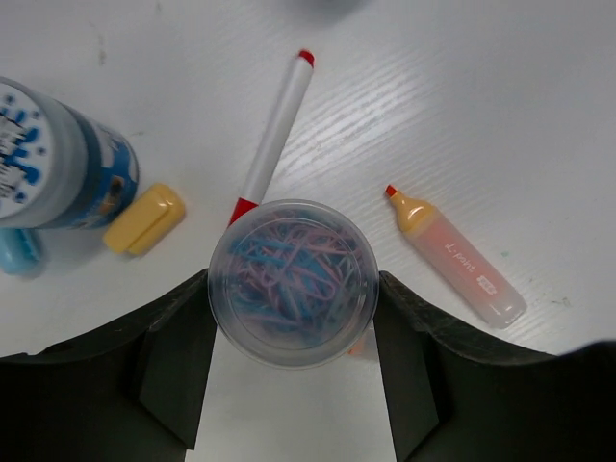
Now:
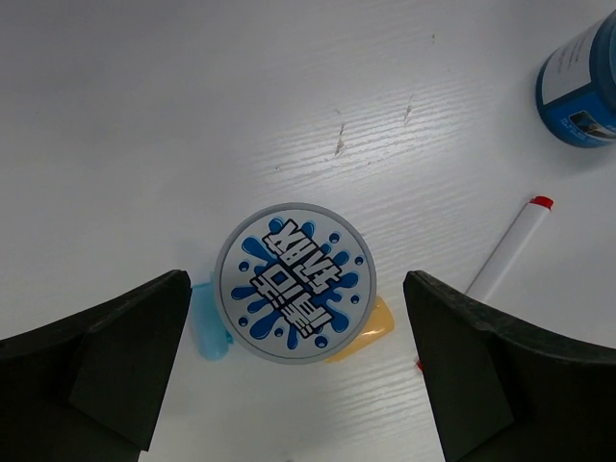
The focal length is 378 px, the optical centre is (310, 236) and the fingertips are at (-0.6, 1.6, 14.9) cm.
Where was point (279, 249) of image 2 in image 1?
out of view
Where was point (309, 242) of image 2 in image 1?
out of view
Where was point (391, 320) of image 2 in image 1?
[181, 206]
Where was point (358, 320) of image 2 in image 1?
[49, 172]
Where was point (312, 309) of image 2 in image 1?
[7, 170]
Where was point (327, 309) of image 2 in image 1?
[21, 167]
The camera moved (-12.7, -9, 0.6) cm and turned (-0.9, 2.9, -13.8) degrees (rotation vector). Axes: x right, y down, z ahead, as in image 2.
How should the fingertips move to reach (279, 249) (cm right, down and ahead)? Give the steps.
Same point in image 1: out of view, so can't triangulate
Estimated depth ≈ 14.4 cm
Right of the camera = (x − centre x) × depth / focal length = (279 − 310) × 14.4 / 378 = -1.2 cm
Down from the camera = (y − centre y) × depth / focal length = (249 − 236) × 14.4 / 378 = 0.5 cm
From the fingertips = (right, down, depth) − fingertips = (-1.2, 0.5, 14.4) − (-0.6, 1.6, 14.9) = (-0.6, -1.1, -0.5) cm
Is that point where the fingertips would close? maybe
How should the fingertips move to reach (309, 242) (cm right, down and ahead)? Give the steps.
Same point in image 1: out of view, so can't triangulate
Estimated depth ≈ 14.4 cm
Right of the camera = (x − centre x) × depth / focal length = (309 − 310) × 14.4 / 378 = 0.0 cm
Down from the camera = (y − centre y) × depth / focal length = (242 − 236) × 14.4 / 378 = 0.2 cm
From the fingertips = (right, down, depth) − fingertips = (0.0, 0.2, 14.4) − (-0.6, 1.6, 14.9) = (0.6, -1.4, -0.5) cm
Is that point where the fingertips would close? maybe
